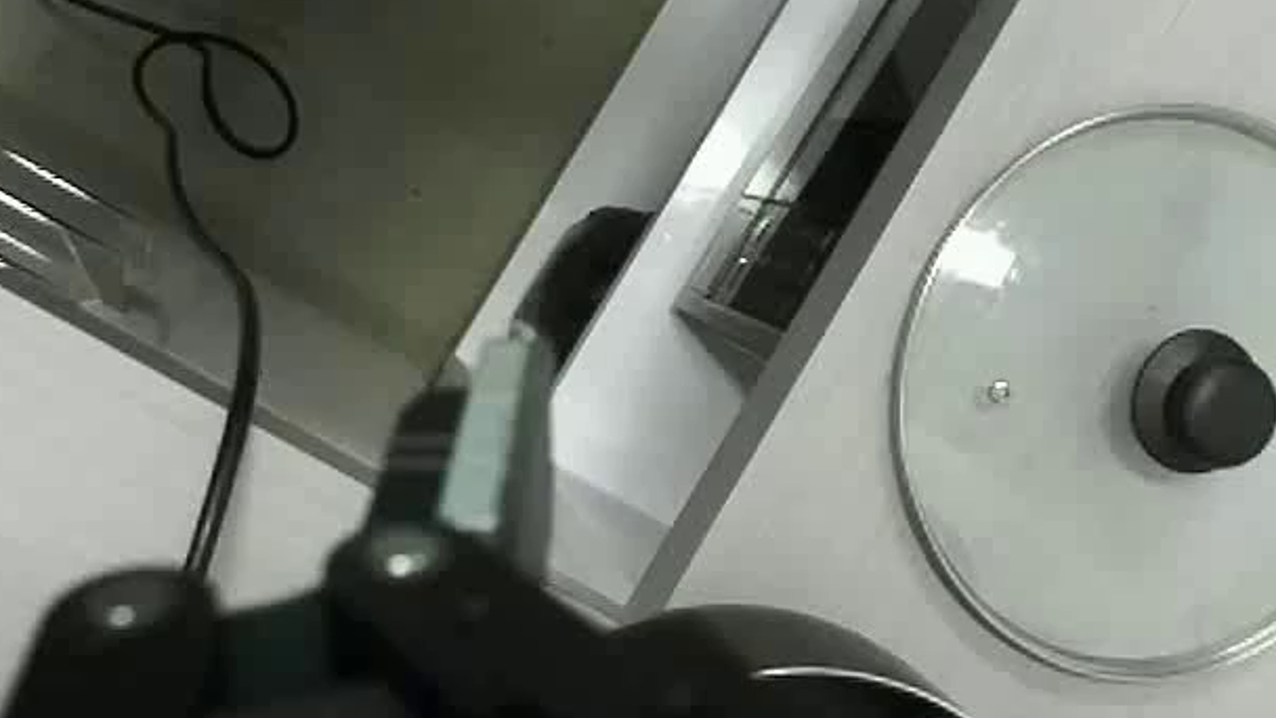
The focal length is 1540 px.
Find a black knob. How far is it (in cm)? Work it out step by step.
Position in the image: (1201, 389)
Edge pixels: (1150, 354), (1252, 457)
Apparent size = √((1252 - 1150)² + (457 - 354)²) = 145 px
True size ≈ 5.9 cm
Depth = focal length · true size / apparent size = 1540 · 5.9 / 145 = 62.7 cm
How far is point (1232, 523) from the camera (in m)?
0.69
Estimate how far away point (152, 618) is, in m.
0.10
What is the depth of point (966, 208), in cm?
64.6
